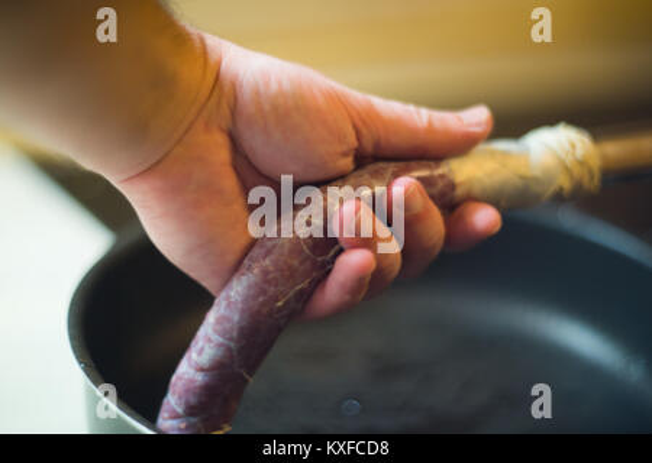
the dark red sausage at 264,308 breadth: 3.1 centimetres.
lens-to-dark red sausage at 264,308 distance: 44.5 centimetres.
